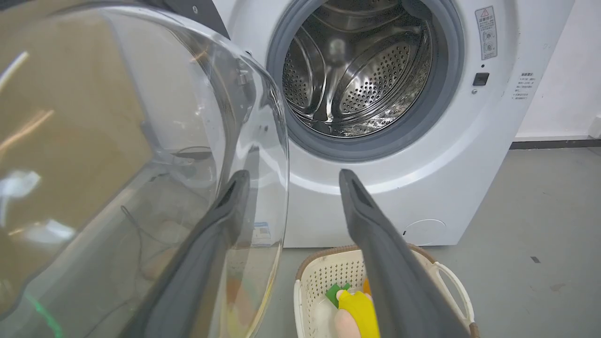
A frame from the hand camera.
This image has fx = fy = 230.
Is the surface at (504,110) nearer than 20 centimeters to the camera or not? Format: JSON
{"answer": false}
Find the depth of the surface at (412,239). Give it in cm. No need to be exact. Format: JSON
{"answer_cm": 61}
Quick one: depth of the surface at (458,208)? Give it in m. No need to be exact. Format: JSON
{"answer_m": 0.54}
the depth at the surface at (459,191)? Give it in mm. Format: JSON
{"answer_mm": 508}
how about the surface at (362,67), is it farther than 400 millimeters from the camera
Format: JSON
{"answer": true}
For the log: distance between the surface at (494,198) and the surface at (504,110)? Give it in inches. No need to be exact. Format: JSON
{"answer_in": 22}
